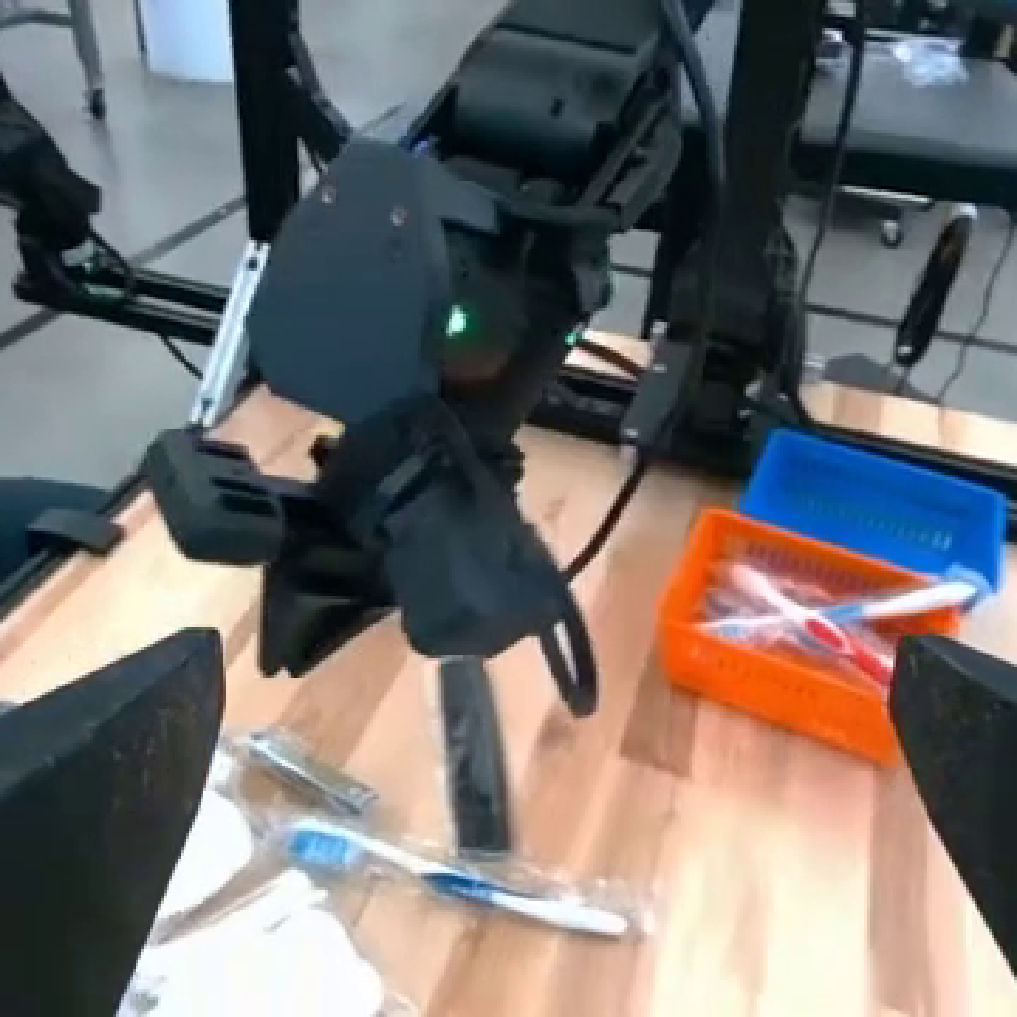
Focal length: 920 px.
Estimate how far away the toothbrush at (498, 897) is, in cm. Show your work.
Actual size ≈ 15.9 cm
Edges: (288, 834), (621, 934)
Size in pixels = √((621 − 288)² + (934 − 834)²) = 348 px
Depth = focal length × actual size ÷ size in pixels = 920 × 15.9 ÷ 348 = 42.0 cm
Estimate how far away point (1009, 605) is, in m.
0.600
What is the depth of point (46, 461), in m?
2.006
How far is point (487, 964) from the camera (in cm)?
40.0
